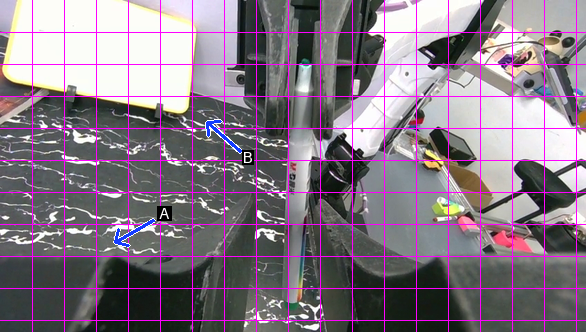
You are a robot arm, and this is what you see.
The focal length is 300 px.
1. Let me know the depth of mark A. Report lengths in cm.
40.7 cm.
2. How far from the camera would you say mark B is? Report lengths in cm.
66.7 cm.
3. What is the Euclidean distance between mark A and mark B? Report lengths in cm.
33.5 cm.
